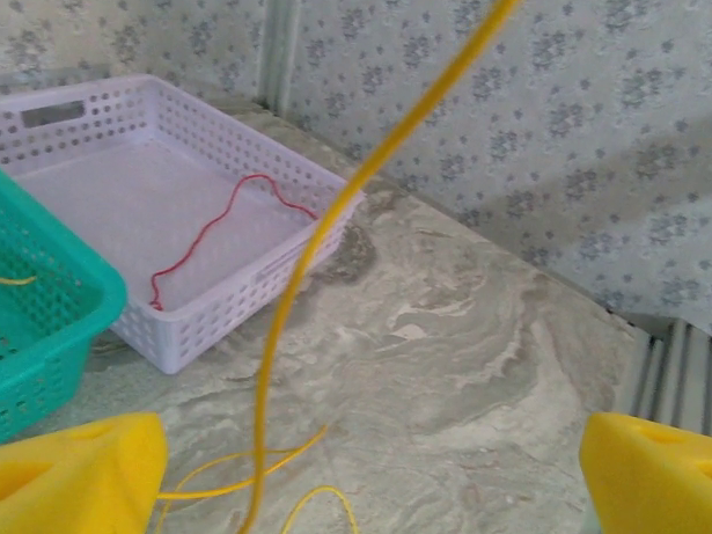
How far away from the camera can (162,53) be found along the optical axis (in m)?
0.629

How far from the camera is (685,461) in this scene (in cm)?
6.8

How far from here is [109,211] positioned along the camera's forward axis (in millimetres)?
480

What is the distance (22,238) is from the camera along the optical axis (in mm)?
320

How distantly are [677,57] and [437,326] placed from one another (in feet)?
1.269

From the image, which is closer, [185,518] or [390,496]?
[185,518]

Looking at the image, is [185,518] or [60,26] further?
[60,26]

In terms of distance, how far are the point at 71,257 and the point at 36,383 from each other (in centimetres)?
7.9

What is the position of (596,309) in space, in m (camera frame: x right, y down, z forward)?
(0.299, 0.053, 0.554)

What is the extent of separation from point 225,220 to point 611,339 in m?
0.463

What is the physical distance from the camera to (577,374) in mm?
462

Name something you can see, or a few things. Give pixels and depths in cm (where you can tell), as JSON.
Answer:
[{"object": "yellow cable", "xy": [293, 291]}, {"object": "lilac basket", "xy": [221, 320], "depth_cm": 36.9}, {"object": "loose red cable", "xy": [205, 231]}]

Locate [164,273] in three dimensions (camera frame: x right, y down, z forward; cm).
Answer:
(-18.1, 0.7, 43.3)

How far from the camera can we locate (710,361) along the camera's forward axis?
529 millimetres

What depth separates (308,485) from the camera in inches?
12.59

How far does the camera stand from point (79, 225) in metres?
0.454

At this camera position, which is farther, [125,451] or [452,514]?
[452,514]

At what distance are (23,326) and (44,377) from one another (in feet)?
0.367
